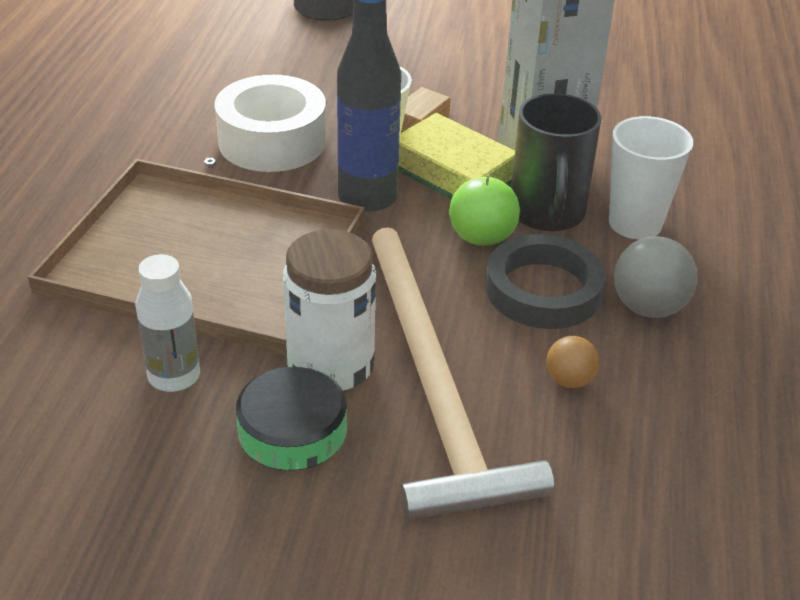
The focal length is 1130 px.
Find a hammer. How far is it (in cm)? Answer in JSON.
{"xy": [448, 412], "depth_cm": 87.6}
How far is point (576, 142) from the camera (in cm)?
103.6
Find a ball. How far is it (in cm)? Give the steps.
Position in the image: (655, 277)
Opposite edges: (614, 277), (696, 277)
Size in pixels = 696 - 614 = 82 px
Actual size ≈ 6.9 cm
Distance = focal length × actual size / size in pixels = 1130 × 6.9 / 82 = 95.1 cm
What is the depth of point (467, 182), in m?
1.061
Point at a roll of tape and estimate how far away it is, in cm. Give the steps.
Position in the image: (542, 306)
Opposite edges: (487, 274), (603, 288)
Size in pixels = √((603 - 487)² + (288 - 274)²) = 117 px
Actual size ≈ 10.3 cm
Distance = focal length × actual size / size in pixels = 1130 × 10.3 / 117 = 99.5 cm
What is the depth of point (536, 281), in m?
1.040
